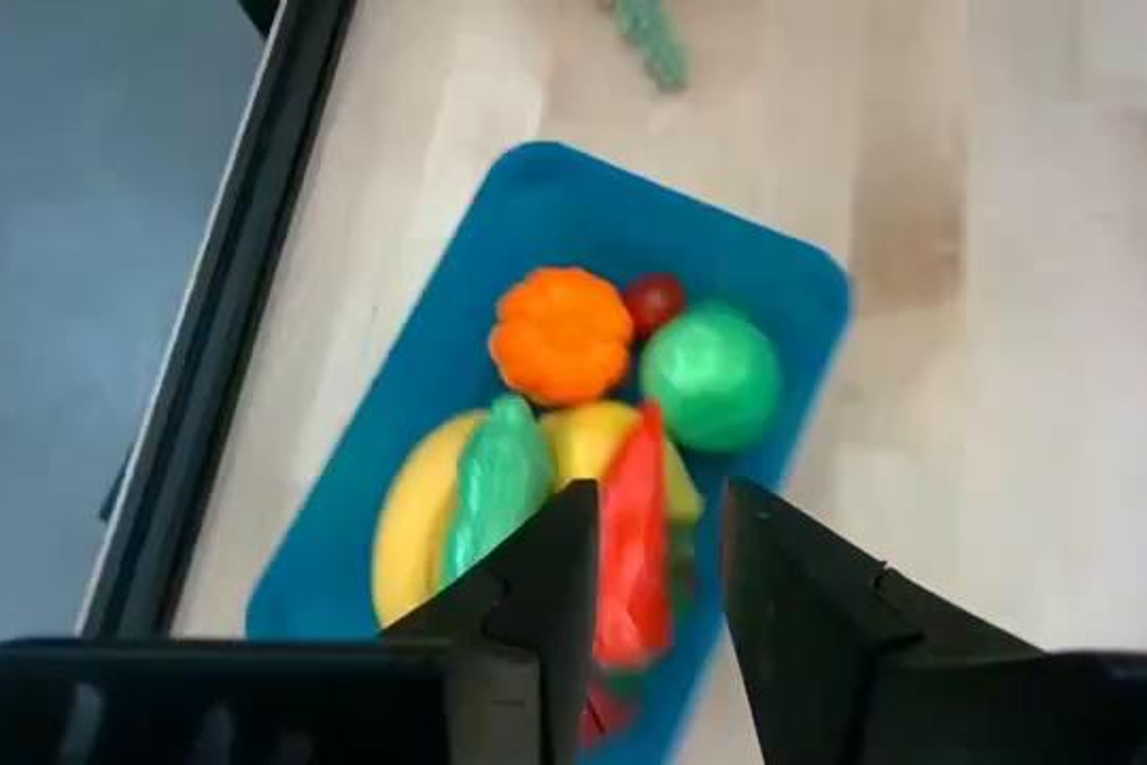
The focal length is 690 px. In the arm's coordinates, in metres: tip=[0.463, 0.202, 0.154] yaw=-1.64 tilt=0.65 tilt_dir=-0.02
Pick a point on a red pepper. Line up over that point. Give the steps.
Red pepper: at (636, 562)
Spot straight below the gripper: (649, 550)
Gap right in the image: about -0.004 m
Gap up in the image: about -0.002 m
Image right, in the arm's axes = (cos(yaw), sin(yaw)) = (cos(-1.64), sin(-1.64)) = (-0.069, -0.998)
Image up, in the arm's axes = (-sin(yaw), cos(yaw)) = (0.998, -0.069)
Move = gap right * image right + gap up * image up = -0.004 * (-0.069, -0.998) + (-0.002) * (0.998, -0.069) = (-0.002, 0.004) m
Target = tip + move = (0.463, 0.202) + (-0.002, 0.004) = (0.461, 0.206) m
Distance to move = sqrt((-0.002)^2 + 0.004^2) = 0.004 m
Already lined up (within 0.02 m)? 0.004 < 0.02, so yes
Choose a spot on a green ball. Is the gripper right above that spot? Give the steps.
Green ball: at (714, 377)
Spot straight below the gripper: (649, 550)
Gap right in the image: about 0.023 m
Gap up in the image: about 0.057 m
Image right, in the arm's axes = (cos(yaw), sin(yaw)) = (cos(-1.64), sin(-1.64)) = (-0.069, -0.998)
Image up, in the arm's axes = (-sin(yaw), cos(yaw)) = (0.998, -0.069)
Move = gap right * image right + gap up * image up = 0.023 * (-0.069, -0.998) + 0.057 * (0.998, -0.069) = (0.055, -0.027) m
Target = tip + move = (0.463, 0.202) + (0.055, -0.027) = (0.518, 0.175) m
Distance to move = sqrt(0.055^2 + (-0.027)^2) = 0.061 m
Lined up (within 0.02 m)? 0.061 >= 0.02, so no
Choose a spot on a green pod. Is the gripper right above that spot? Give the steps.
Green pod: at (491, 479)
Spot straight below the gripper: (649, 550)
Gap right in the image: about -0.047 m
Gap up in the image: about 0.023 m
Image right, in the arm's axes = (cos(yaw), sin(yaw)) = (cos(-1.64), sin(-1.64)) = (-0.069, -0.998)
Image up, in the arm's axes = (-sin(yaw), cos(yaw)) = (0.998, -0.069)
Move = gap right * image right + gap up * image up = -0.047 * (-0.069, -0.998) + 0.023 * (0.998, -0.069) = (0.026, 0.045) m
Target = tip + move = (0.463, 0.202) + (0.026, 0.045) = (0.489, 0.247) m
Distance to move = sqrt(0.026^2 + 0.045^2) = 0.052 m
Lined up (within 0.02 m)? 0.052 >= 0.02, so no
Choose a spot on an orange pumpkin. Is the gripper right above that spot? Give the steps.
Orange pumpkin: at (561, 334)
Spot straight below the gripper: (649, 550)
Gap right in the image: about -0.027 m
Gap up in the image: about 0.074 m
Image right, in the arm's axes = (cos(yaw), sin(yaw)) = (cos(-1.64), sin(-1.64)) = (-0.069, -0.998)
Image up, in the arm's axes = (-sin(yaw), cos(yaw)) = (0.998, -0.069)
Move = gap right * image right + gap up * image up = -0.027 * (-0.069, -0.998) + 0.074 * (0.998, -0.069) = (0.076, 0.022) m
Target = tip + move = (0.463, 0.202) + (0.076, 0.022) = (0.539, 0.224) m
Distance to move = sqrt(0.076^2 + 0.022^2) = 0.079 m
Lined up (within 0.02 m)? 0.079 >= 0.02, so no
